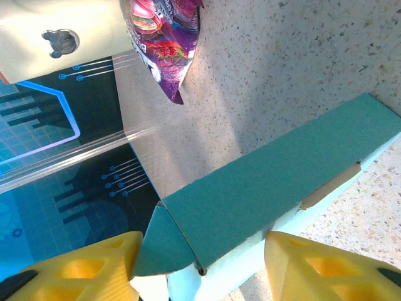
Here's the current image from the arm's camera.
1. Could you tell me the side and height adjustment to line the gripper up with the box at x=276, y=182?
1.1 inches to the right, 0.8 inches up
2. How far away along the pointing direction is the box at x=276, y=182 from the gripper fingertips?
0.5 inches
